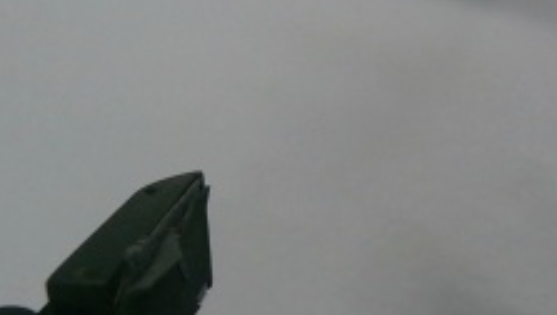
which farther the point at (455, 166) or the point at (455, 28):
The point at (455, 28)
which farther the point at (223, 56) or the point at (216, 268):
The point at (223, 56)
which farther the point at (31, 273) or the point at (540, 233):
The point at (31, 273)
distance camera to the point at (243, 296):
147mm
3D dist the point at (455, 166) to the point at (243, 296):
71mm
